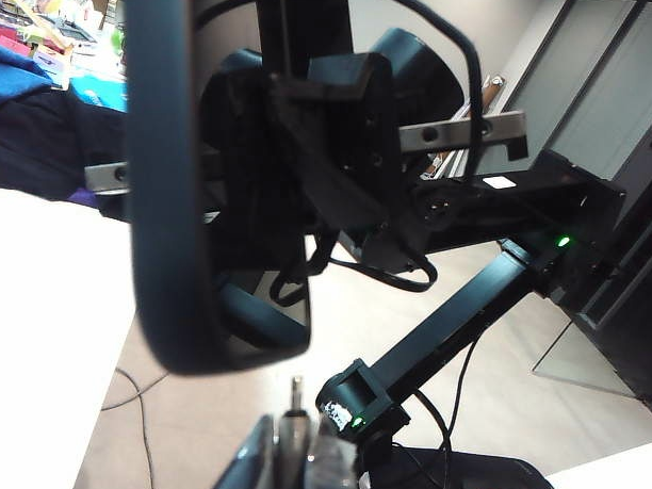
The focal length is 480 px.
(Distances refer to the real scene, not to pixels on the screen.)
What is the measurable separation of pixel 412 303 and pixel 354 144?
9.193 ft

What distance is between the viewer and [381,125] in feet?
0.58

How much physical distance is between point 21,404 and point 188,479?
0.99 m

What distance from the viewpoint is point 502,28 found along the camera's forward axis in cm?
471.8

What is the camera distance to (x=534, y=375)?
9.121 feet

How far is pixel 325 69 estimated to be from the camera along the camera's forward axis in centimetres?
17.9

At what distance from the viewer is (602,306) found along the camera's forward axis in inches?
120.95

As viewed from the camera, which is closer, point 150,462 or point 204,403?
point 150,462

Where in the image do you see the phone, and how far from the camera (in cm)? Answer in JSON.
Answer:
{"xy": [166, 177], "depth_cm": 6.5}

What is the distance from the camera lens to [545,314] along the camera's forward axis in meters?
3.68

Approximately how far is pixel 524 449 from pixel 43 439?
2175mm

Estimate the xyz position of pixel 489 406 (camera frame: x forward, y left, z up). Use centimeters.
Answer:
(232.0, -78.8, -78.0)

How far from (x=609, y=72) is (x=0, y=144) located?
4432 millimetres

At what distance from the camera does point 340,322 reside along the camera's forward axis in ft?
7.83

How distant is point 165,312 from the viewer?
65 millimetres

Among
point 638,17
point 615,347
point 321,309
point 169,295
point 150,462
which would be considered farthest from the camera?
point 638,17

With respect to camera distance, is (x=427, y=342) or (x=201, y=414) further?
(x=201, y=414)

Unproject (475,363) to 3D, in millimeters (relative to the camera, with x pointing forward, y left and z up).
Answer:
(2613, -813, -649)
